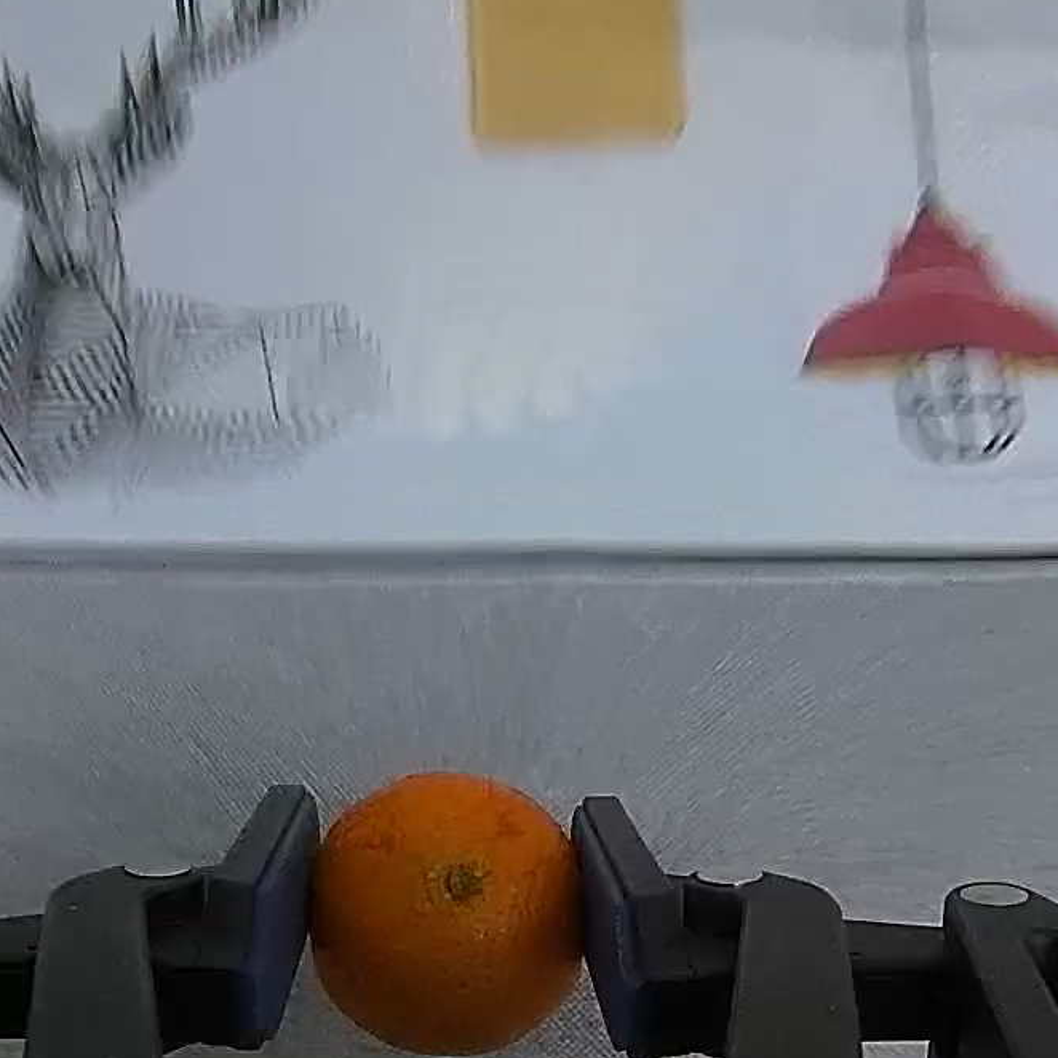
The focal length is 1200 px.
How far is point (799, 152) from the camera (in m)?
0.31
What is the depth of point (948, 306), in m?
0.30
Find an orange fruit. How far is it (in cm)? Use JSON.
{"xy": [443, 916], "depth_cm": 11.8}
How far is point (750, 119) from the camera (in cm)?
31.1
